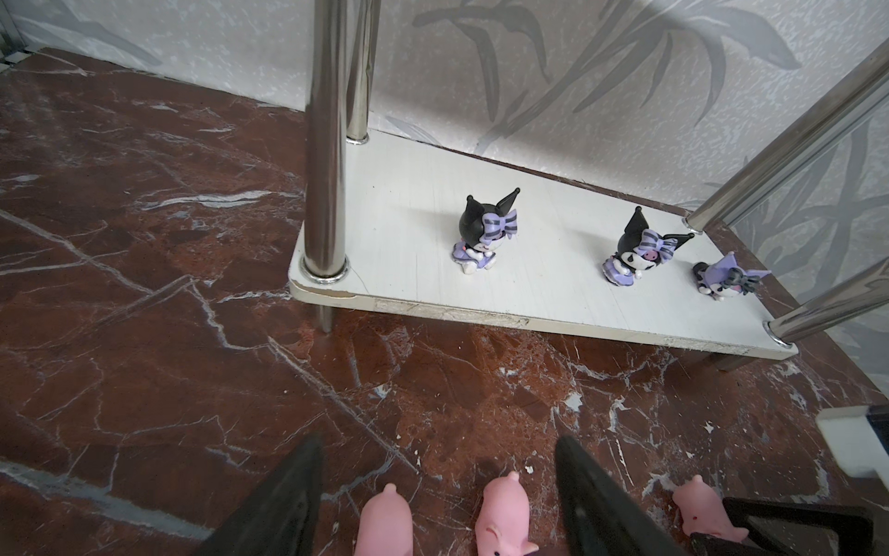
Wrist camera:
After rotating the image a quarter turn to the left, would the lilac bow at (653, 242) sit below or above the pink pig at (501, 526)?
above
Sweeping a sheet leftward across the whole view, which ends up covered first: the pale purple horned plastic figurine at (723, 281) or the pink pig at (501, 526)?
the pale purple horned plastic figurine
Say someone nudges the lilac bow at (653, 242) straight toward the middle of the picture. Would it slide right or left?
left
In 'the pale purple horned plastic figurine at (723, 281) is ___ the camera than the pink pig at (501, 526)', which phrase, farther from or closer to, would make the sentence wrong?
closer to
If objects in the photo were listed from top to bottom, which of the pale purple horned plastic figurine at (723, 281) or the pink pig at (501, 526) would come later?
the pink pig
